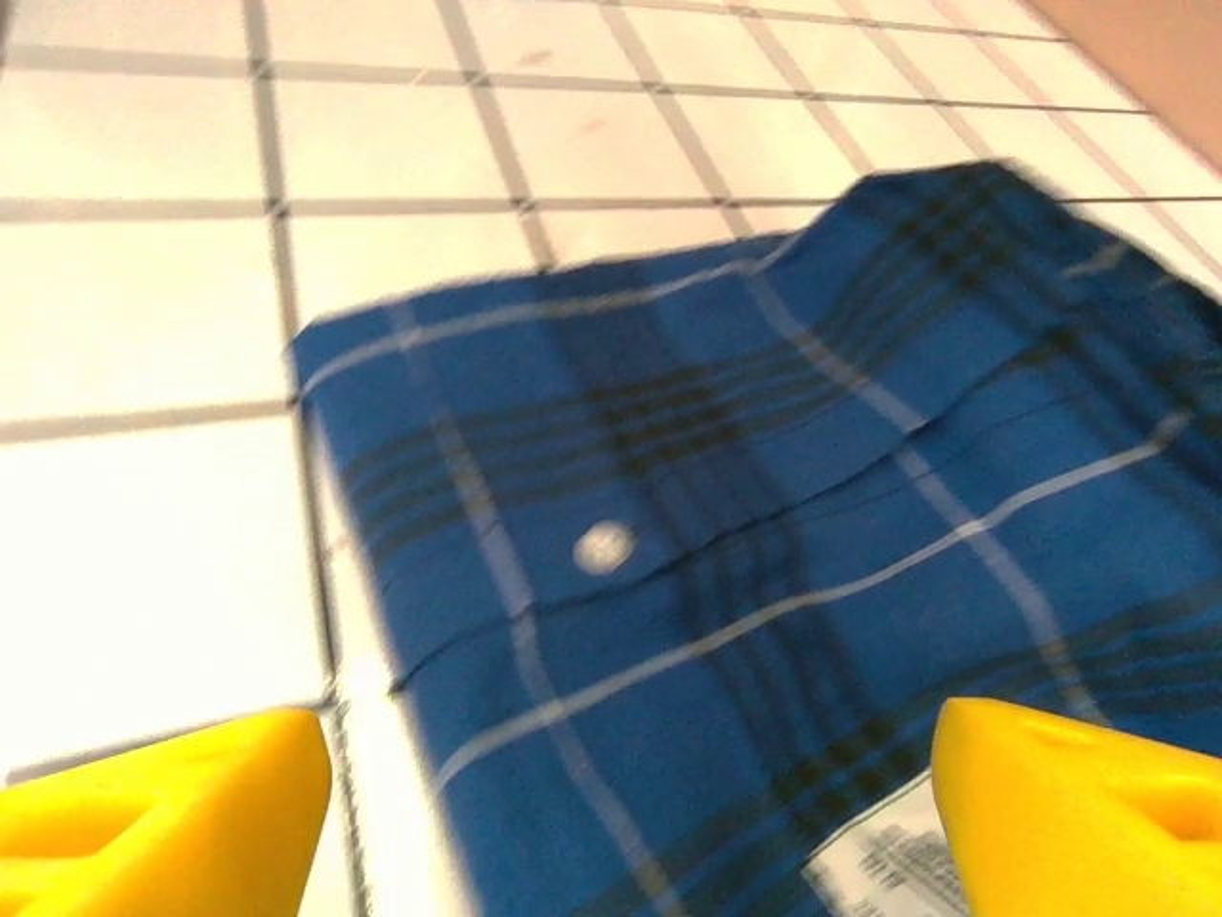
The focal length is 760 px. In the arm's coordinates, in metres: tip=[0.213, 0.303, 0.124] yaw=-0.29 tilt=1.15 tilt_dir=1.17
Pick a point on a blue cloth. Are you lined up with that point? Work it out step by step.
Blue cloth: pixel (892, 447)
Going straight down, the gripper lands at: (530, 874)
Offset right in the image ≈ 0.098 m
Offset up in the image ≈ 0.113 m
Image right, in the arm's axes = (cos(yaw), sin(yaw)) = (cos(-0.29), sin(-0.29)) = (0.958, -0.286)
Image up, in the arm's axes = (-sin(yaw), cos(yaw)) = (0.286, 0.958)
Move = offset right * image right + offset up * image up = 0.098 * (0.958, -0.286) + 0.113 * (0.286, 0.958) = (0.126, 0.080) m
Goal = tip + move = (0.213, 0.303) + (0.126, 0.080) = (0.339, 0.383) m
Length of the move = sqrt(0.126^2 + 0.080^2) = 0.149 m
Lined up (within 0.02 m)? 0.149 >= 0.02, so no
